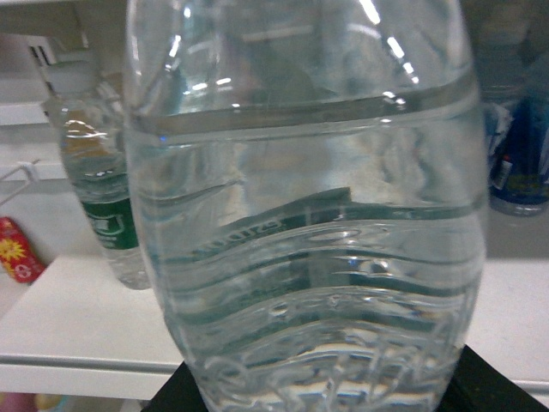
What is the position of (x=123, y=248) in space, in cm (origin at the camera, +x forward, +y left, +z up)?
(32.9, 15.3, -3.3)

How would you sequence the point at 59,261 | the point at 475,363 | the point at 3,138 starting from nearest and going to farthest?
1. the point at 475,363
2. the point at 59,261
3. the point at 3,138

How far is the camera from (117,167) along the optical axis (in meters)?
0.288

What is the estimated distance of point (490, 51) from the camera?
0.337 m

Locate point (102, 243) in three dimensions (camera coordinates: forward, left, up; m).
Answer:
(0.330, 0.173, -0.029)

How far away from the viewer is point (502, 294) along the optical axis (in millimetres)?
330

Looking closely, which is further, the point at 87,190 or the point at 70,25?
the point at 70,25

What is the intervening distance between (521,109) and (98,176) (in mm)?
426

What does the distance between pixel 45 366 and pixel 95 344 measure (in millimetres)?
44

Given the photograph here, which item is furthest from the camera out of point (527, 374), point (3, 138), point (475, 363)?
point (3, 138)

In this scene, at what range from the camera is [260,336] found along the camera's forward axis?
0.080 meters

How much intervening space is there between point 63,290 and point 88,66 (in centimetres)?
24.8

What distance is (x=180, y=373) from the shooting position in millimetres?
85

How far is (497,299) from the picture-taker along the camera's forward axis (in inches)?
12.82

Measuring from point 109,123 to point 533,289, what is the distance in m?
0.417

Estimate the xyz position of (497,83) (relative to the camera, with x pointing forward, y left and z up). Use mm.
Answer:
(343, -217, 131)

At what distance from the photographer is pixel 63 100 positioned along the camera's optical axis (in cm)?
26.7

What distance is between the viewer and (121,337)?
0.320 metres

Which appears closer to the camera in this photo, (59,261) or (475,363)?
(475,363)

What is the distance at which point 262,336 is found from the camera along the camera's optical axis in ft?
0.264

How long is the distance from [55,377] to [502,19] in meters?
0.528

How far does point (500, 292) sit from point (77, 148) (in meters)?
0.404

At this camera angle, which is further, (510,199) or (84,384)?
(510,199)
